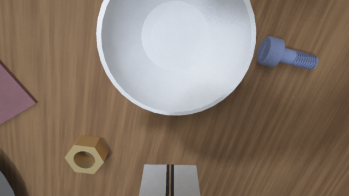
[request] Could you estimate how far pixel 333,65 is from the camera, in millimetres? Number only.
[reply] 193
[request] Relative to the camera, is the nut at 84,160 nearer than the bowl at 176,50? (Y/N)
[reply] N.
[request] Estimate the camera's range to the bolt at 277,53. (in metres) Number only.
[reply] 0.165
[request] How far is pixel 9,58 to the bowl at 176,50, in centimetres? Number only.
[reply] 14.2
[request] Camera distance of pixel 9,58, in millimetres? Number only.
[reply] 185
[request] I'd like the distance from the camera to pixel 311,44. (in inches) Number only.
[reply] 7.3
